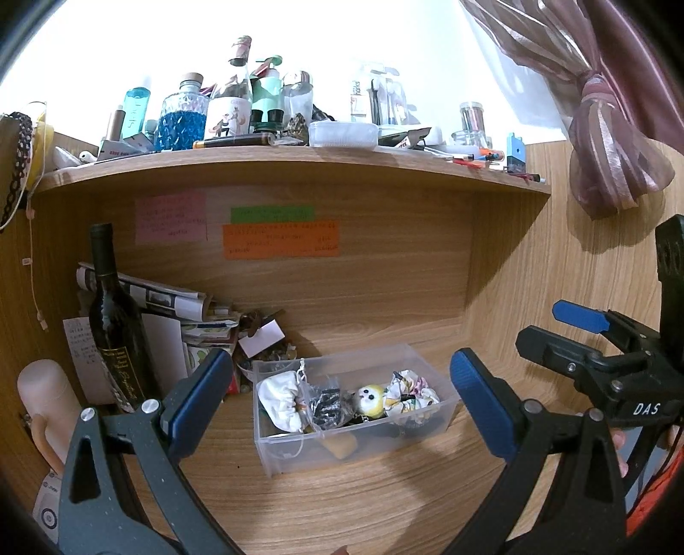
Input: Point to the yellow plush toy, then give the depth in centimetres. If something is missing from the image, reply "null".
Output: (371, 399), 30.7 centimetres
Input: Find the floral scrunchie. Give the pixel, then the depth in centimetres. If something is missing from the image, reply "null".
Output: (413, 391), 31.5 centimetres
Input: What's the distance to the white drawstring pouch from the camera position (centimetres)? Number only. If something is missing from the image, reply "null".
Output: 26.7
